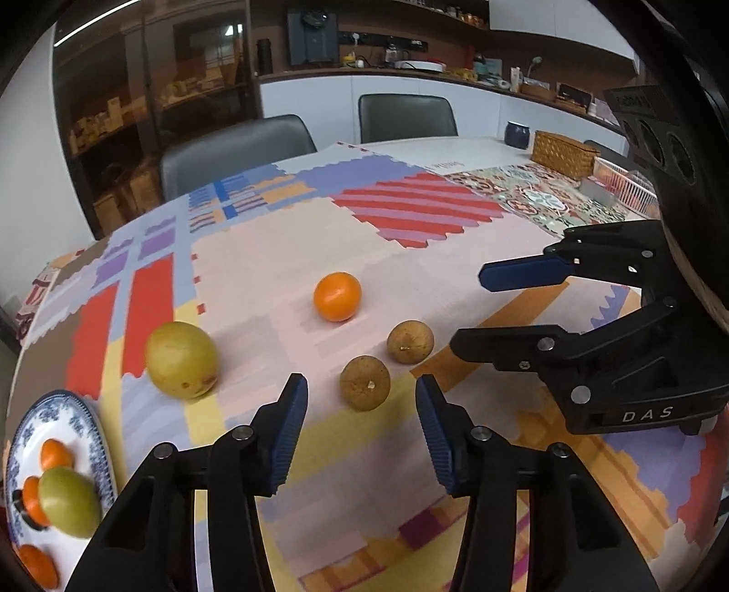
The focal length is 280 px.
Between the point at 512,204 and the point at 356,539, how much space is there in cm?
42.1

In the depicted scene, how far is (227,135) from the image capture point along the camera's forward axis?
0.49 m

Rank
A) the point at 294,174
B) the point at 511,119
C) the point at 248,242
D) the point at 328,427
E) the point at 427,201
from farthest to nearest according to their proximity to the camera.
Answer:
the point at 511,119
the point at 294,174
the point at 427,201
the point at 248,242
the point at 328,427

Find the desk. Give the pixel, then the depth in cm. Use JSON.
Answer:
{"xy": [505, 411], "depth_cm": 14.1}

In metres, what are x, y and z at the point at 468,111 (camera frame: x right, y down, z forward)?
(0.624, -1.157, 1.248)

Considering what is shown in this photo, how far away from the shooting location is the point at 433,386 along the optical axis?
10.5 cm

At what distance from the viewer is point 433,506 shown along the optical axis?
4.25 inches

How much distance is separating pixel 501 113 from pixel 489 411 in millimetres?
2043

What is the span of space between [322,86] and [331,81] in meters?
0.05

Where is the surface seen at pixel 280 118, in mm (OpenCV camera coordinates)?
(-193, -459, 538)

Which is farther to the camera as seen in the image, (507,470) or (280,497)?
(280,497)

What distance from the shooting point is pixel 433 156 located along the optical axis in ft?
1.68

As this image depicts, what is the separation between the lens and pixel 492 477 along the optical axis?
0.186 ft

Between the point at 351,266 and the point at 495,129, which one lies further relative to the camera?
the point at 495,129

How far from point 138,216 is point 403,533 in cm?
137.9

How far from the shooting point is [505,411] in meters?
0.14

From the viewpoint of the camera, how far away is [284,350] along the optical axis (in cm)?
17.9

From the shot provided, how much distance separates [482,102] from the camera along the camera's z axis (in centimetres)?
124.9
